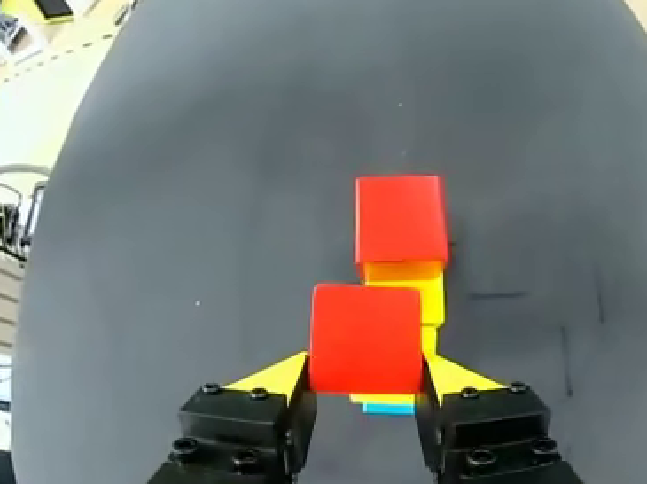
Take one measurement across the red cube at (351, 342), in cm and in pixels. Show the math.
Real size ≈ 2.9 cm
Opposite edges: (311, 340), (421, 347)
Size in pixels = √((421 − 311)² + (347 − 340)²) = 110 px
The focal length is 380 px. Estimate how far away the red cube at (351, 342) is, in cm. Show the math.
Distance from the camera = focal length × real size / size in pixels = 380 × 2.9 / 110 = 10.0 cm
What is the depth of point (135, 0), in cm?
163.6
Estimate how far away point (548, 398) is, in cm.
19.8
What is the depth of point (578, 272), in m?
0.228
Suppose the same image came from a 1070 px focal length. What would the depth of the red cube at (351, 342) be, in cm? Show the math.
Distance from the camera = focal length × real size / size in pixels = 1070 × 2.9 / 110 = 28.2 cm
